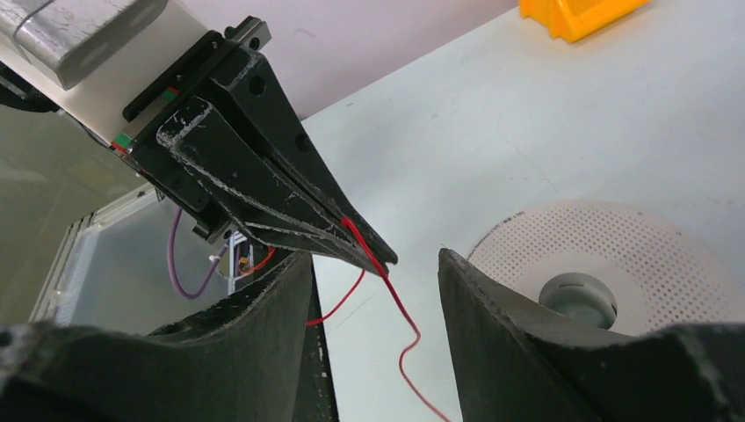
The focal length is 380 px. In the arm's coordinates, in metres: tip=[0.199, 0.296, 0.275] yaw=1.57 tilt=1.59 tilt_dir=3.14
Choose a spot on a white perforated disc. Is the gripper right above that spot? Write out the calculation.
White perforated disc: at (598, 239)
Going straight down, the gripper lands at: (486, 408)
Gap right in the picture: about 0.123 m
Gap up in the picture: about 0.102 m
Picture right, in the arm's axes = (cos(yaw), sin(yaw)) = (cos(1.57), sin(1.57)) = (0.001, 1.000)
Picture up, in the arm's axes = (-sin(yaw), cos(yaw)) = (-1.000, 0.001)
Move = gap right * picture right + gap up * picture up = 0.123 * (0.001, 1.000) + 0.102 * (-1.000, 0.001) = (-0.102, 0.123) m
New position = tip + move = (0.199, 0.296) + (-0.102, 0.123) = (0.097, 0.419) m
Length of the move = sqrt((-0.102)^2 + 0.123^2) = 0.160 m
Lined up (within 0.02 m)? 0.160 >= 0.02, so no
